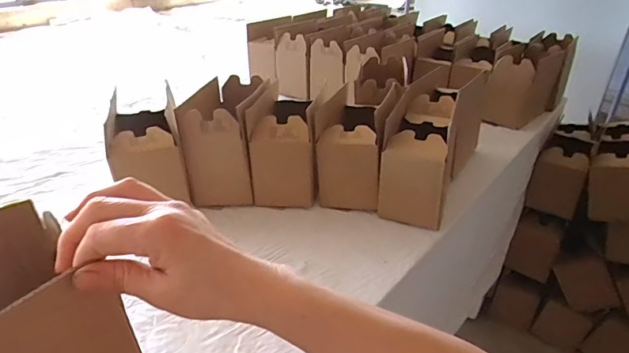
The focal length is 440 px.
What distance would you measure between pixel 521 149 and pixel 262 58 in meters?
0.789

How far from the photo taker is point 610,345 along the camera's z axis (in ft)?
4.136

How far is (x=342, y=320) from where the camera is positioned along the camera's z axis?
30.0cm

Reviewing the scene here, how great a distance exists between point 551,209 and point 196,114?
1.020m

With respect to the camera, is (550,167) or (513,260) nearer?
(550,167)

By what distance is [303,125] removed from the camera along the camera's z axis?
75.8 centimetres

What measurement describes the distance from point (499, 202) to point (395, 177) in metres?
0.613

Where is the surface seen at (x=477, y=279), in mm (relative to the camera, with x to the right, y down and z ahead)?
(499, 317, 1351)

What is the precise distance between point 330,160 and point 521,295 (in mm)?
943

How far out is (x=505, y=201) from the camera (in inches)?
48.87

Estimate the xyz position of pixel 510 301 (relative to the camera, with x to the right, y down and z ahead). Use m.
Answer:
(0.627, 0.400, 1.411)

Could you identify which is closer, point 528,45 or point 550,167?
point 550,167

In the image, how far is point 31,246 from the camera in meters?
0.352

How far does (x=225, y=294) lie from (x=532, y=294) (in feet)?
4.353

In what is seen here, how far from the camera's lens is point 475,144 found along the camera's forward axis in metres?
1.094

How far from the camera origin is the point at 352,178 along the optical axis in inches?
31.12

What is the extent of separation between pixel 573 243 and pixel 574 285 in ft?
0.423

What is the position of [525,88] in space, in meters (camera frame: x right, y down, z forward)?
(0.559, -0.235, 1.171)

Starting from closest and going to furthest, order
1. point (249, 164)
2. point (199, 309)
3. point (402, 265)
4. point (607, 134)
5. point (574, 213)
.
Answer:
point (199, 309)
point (402, 265)
point (249, 164)
point (574, 213)
point (607, 134)

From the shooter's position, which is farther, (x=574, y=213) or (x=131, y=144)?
(x=574, y=213)

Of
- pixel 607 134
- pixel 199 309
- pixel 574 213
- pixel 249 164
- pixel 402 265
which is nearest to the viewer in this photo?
pixel 199 309

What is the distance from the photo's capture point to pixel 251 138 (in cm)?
75.8

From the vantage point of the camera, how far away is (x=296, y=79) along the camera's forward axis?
1.325m
